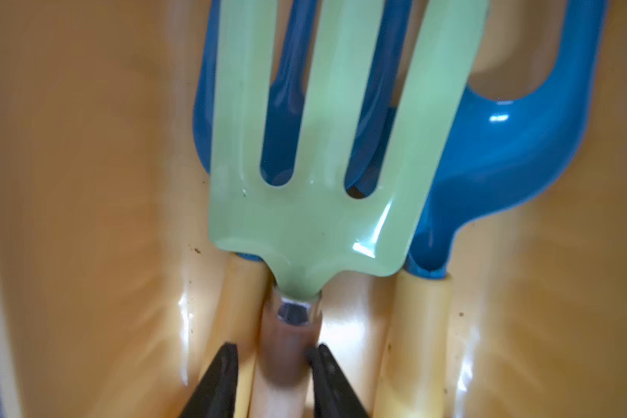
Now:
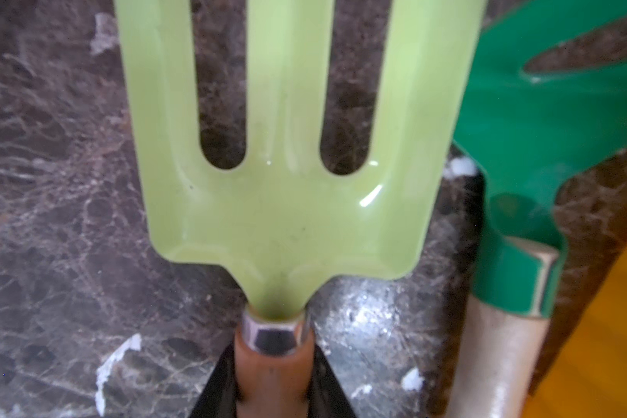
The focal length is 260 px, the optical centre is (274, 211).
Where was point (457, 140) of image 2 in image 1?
moved
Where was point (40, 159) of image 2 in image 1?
out of view
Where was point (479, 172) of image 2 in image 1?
moved
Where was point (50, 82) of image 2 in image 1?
out of view
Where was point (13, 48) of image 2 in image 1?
out of view
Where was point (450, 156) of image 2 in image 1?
moved
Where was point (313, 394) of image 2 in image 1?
on the gripper
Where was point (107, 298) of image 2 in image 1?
out of view
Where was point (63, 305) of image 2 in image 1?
out of view
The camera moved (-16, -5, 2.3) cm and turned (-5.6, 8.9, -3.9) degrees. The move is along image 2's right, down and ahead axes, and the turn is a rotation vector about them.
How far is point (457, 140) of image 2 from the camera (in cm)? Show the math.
In image 1: it moved, so can't triangulate
Depth by eye ≈ 7.2 cm
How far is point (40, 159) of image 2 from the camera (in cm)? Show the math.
In image 1: out of view, so can't triangulate
Depth by eye ≈ 7.7 cm
